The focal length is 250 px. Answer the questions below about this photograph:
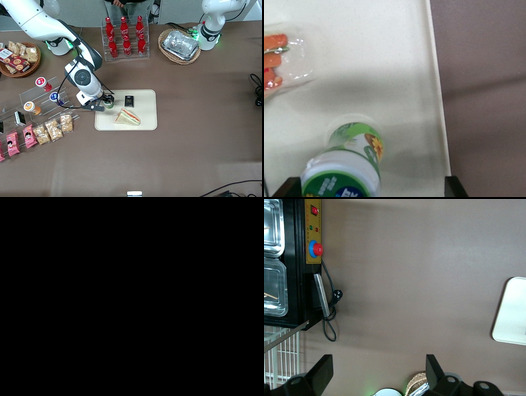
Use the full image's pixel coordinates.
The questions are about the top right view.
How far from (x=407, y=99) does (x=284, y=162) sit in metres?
0.134

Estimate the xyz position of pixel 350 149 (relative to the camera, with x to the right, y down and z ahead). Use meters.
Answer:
(-0.031, 0.035, 0.167)

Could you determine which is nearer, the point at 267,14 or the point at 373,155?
the point at 373,155

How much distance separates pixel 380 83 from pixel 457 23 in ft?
0.275

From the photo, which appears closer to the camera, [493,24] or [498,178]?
[493,24]

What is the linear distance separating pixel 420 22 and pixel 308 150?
0.514 feet

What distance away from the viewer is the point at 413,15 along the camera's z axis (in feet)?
0.673

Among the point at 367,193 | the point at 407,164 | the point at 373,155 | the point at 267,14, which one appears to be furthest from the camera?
the point at 407,164

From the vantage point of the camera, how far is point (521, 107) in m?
0.225

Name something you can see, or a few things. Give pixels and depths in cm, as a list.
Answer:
- tray [376, 37]: 21.0 cm

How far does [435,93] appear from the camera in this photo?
219 millimetres

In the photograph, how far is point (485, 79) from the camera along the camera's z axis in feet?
0.721

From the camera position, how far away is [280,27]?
0.207 metres

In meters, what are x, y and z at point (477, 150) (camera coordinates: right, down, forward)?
(0.078, 0.050, 0.235)

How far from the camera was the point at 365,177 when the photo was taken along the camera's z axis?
0.149 meters

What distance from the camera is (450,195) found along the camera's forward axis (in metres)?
0.126

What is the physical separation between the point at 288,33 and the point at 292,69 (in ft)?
0.105

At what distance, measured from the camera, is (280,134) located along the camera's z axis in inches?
9.04
